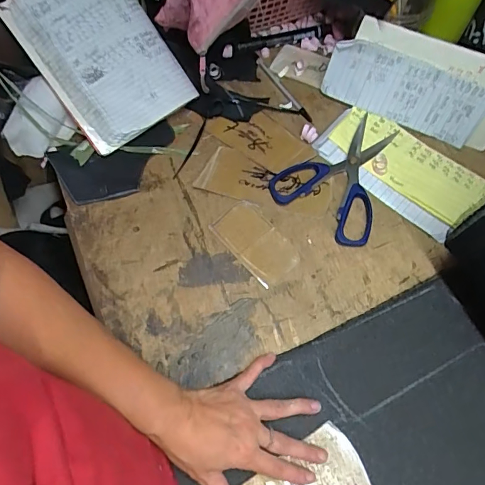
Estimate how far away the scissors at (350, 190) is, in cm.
51.4
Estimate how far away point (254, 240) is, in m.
0.482
